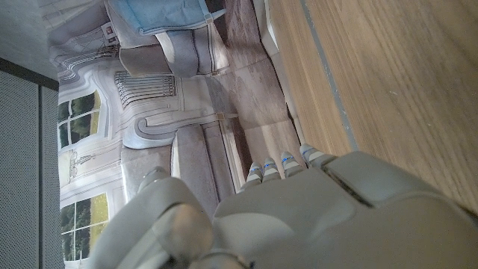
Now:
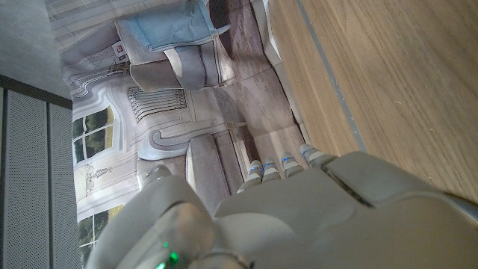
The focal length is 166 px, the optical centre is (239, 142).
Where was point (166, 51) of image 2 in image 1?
[158, 35]
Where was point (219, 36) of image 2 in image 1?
[214, 21]
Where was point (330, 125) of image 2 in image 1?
[323, 120]
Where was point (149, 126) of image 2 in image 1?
[135, 113]
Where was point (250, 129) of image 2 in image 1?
[241, 121]
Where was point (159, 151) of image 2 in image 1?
[144, 139]
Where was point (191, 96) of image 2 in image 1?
[181, 83]
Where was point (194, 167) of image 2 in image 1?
[180, 158]
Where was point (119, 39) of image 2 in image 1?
[108, 20]
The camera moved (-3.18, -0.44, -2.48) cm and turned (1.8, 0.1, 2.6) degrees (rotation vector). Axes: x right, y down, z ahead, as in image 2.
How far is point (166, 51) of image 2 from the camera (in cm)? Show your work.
Same point in image 1: (158, 35)
Lens distortion: small, but non-square pixels can throw off triangulation
Depth ≈ 64.6 cm
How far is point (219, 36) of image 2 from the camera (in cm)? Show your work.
Same point in image 1: (214, 21)
Lens distortion: small, but non-square pixels can throw off triangulation
Depth ≈ 62.3 cm
